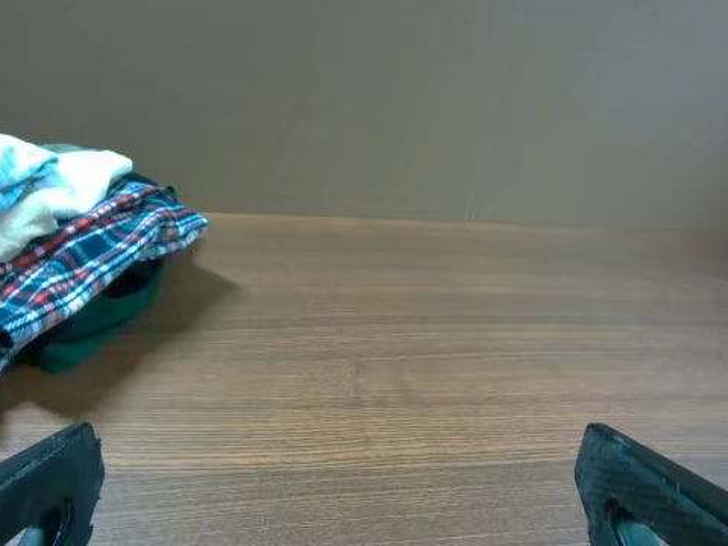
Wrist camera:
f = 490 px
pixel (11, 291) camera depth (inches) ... 11.6
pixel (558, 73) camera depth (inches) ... 22.9
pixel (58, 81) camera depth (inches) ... 19.8
